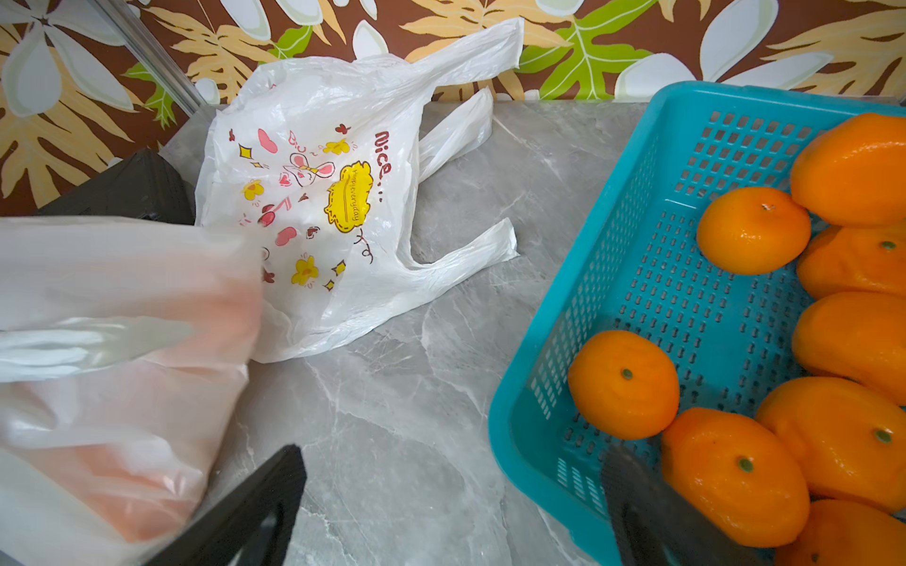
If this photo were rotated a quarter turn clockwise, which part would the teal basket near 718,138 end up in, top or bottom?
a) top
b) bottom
b
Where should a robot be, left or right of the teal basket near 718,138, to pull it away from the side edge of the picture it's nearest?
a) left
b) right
a
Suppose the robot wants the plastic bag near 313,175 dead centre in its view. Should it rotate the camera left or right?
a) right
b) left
b
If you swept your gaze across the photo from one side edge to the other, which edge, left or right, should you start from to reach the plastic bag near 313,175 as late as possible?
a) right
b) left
a
